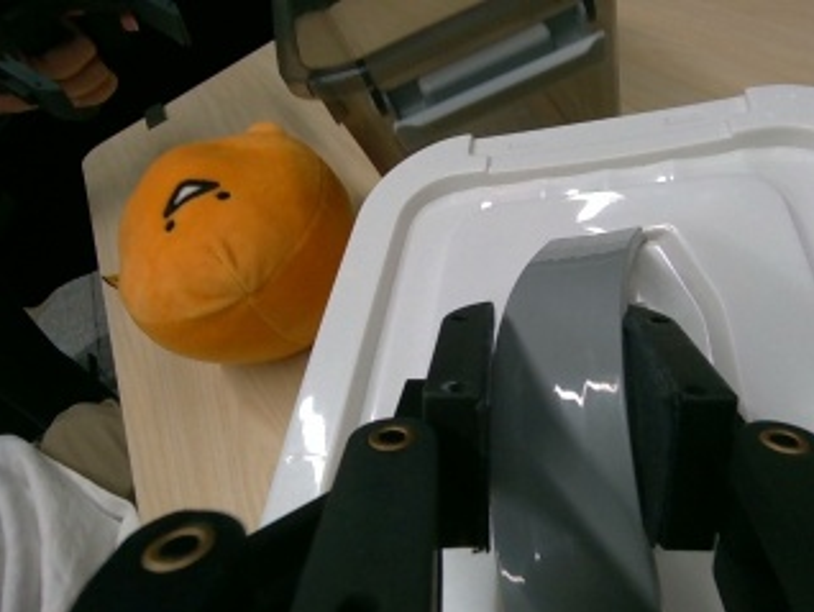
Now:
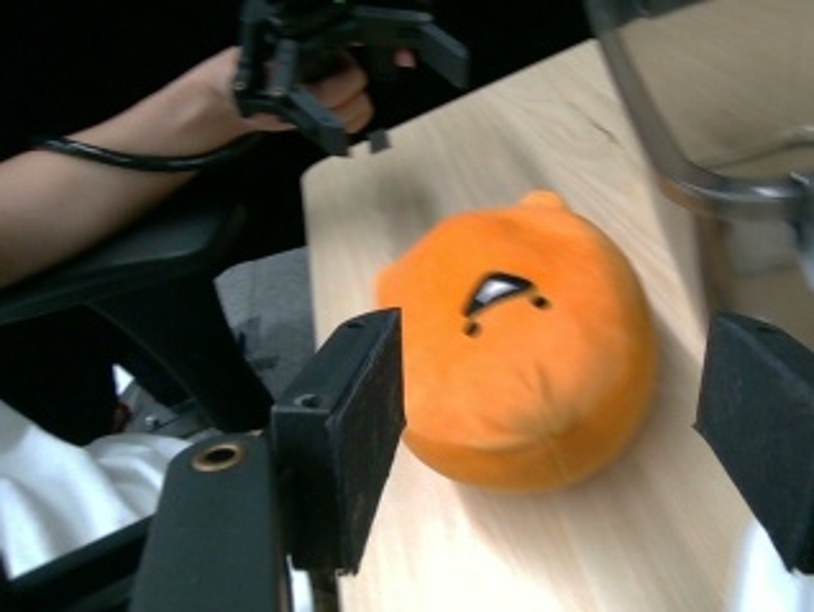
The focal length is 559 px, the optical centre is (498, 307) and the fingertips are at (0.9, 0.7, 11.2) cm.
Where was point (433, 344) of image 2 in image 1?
[144, 246]
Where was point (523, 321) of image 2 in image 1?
[208, 211]
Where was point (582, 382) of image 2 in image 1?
[261, 248]
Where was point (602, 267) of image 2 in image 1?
[287, 166]
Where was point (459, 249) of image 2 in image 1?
[163, 170]
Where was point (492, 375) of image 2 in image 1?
[187, 255]
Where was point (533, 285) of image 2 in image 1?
[217, 184]
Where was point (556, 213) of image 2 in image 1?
[266, 136]
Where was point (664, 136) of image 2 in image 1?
[294, 55]
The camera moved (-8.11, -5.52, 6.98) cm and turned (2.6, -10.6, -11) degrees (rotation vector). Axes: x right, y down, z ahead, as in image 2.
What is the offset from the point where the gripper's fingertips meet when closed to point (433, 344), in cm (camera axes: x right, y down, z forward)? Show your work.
Same point in image 1: (144, 246)
Lens distortion: small
Without the rotation = (144, 246) rotated by (-2.6, 10.6, 11) degrees = (290, 225)
Parallax in x = 290 - 433 = -143 px
Pixels from centre = 290 - 498 = -208 px
Depth = (focal length * move right - pixels from centre * move ahead) / parallax = (559 * (-8.11) - (-208) * 6.98) / (-143) = (-4533.49 - (-1451.84)) / (-143) = -3081.65 / (-143) = 21.6 cm
Right of the camera = (x - centre x) * depth / focal length = (433 - 498) * 21.6 / 559 = -2.5 cm
Down from the camera = (y - centre y) * depth / focal length = (344 - 307) * 21.6 / 559 = 1.4 cm
From the fingertips = (right, down, depth) - fingertips = (-2.5, 1.4, 21.6) - (0.9, 0.7, 11.2) = (-3.4, 0.7, 10.4) cm
Is that point where the fingertips would close? no
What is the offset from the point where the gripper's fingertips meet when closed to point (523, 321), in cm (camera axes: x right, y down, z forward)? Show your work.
Same point in image 1: (208, 211)
Lens distortion: small
Without the rotation = (208, 211) rotated by (-2.6, 10.6, 11) degrees = (349, 203)
Parallax in x = 349 - 523 = -174 px
Pixels from centre = 349 - 498 = -149 px
Depth = (focal length * move right - pixels from centre * move ahead) / parallax = (559 * (-8.11) - (-149) * 6.98) / (-174) = (-4533.49 - (-1040.02)) / (-174) = -3493.47 / (-174) = 20.1 cm
Right of the camera = (x - centre x) * depth / focal length = (523 - 498) * 20.1 / 559 = 0.9 cm
Down from the camera = (y - centre y) * depth / focal length = (321 - 307) * 20.1 / 559 = 0.5 cm
From the fingertips = (right, down, depth) - fingertips = (0.9, 0.5, 20.1) - (0.9, 0.7, 11.2) = (0.0, -0.2, 8.9) cm
Is that point where the fingertips would close? no
